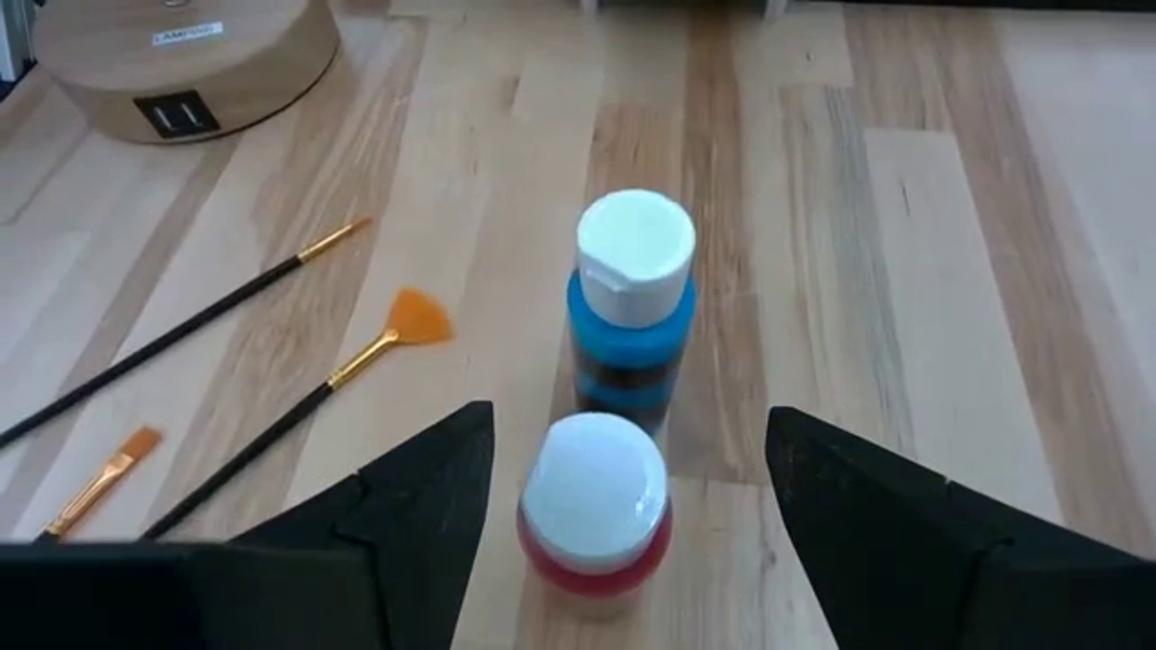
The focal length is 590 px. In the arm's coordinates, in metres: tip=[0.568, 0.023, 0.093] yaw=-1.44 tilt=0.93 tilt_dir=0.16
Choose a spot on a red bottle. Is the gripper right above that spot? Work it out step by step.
Red bottle: at (595, 502)
Spot straight below the gripper: (619, 544)
Offset right in the picture ≈ -0.008 m
Offset up in the picture ≈ -0.013 m (as if seen from straight overhead; perspective puts the point's pixel above the landing spot)
Picture right, in the arm's axes = (cos(yaw), sin(yaw)) = (cos(-1.44), sin(-1.44)) = (0.130, -0.991)
Picture up, in the arm's axes = (-sin(yaw), cos(yaw)) = (0.991, 0.130)
Move = offset right × picture right + offset up × picture up = -0.008 × (0.130, -0.991) + (-0.013) × (0.991, 0.130) = (-0.014, 0.006) m
New position = tip + move = (0.568, 0.023) + (-0.014, 0.006) = (0.554, 0.029) m
Distance to move = √((-0.014)² + 0.006²) = 0.015 m
Lined up (within 0.02 m)? 0.015 < 0.02, so yes
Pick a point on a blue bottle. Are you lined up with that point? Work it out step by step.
Blue bottle: at (633, 307)
Spot straight below the gripper: (619, 544)
Offset right in the picture ≈ 0.001 m
Offset up in the picture ≈ 0.033 m
Picture right, in the arm's axes = (cos(yaw), sin(yaw)) = (cos(-1.44), sin(-1.44)) = (0.130, -0.991)
Picture up, in the arm's axes = (-sin(yaw), cos(yaw)) = (0.991, 0.130)
Move = offset right × picture right + offset up × picture up = 0.001 × (0.130, -0.991) + 0.033 × (0.991, 0.130) = (0.033, 0.003) m
New position = tip + move = (0.568, 0.023) + (0.033, 0.003) = (0.601, 0.026) m
Distance to move = √(0.033² + 0.003²) = 0.033 m
Lined up (within 0.02 m)? 0.033 ≥ 0.02, so no
